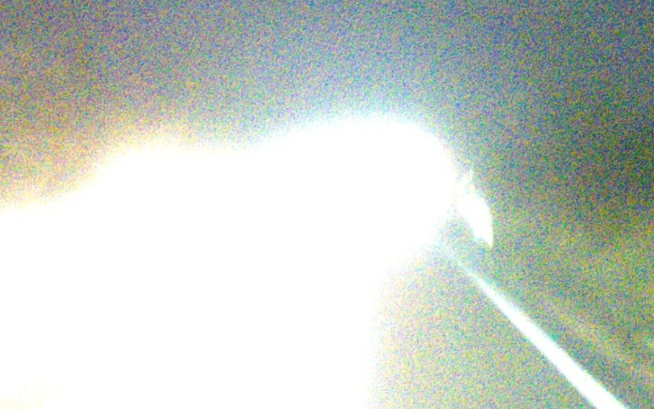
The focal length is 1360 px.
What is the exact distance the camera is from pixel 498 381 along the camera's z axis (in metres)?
10.5

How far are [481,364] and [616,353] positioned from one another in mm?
2003

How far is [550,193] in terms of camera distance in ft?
131

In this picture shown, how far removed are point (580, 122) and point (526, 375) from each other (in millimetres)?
27125

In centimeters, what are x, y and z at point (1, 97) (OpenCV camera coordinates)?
(-782, -247, 3346)

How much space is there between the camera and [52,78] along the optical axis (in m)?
43.0

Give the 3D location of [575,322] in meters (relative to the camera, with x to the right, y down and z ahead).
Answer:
(2.82, 1.27, 15.38)

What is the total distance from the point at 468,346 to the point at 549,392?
276 cm

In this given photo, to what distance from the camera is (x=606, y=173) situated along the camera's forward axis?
122ft

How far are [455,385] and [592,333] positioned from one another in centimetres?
447

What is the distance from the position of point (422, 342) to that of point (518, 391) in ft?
10.1

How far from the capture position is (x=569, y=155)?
39927 millimetres

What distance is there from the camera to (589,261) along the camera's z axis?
2919 centimetres

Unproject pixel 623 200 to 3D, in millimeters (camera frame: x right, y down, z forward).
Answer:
(6732, -84, 30635)

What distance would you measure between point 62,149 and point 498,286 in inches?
850

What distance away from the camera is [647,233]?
26719mm

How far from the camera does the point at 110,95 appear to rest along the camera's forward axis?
4973 cm

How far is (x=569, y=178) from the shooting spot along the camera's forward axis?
1567 inches
